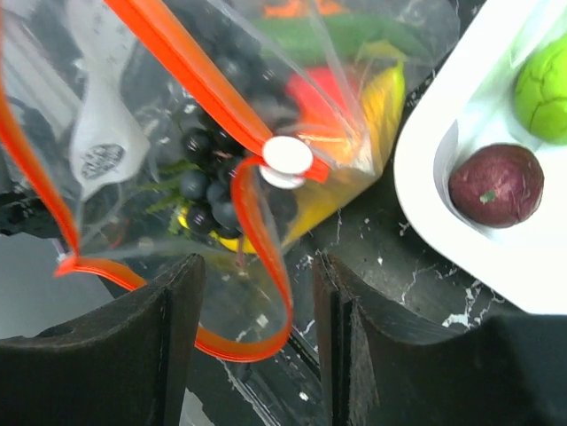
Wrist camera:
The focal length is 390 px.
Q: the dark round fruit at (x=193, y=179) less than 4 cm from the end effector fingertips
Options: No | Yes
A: No
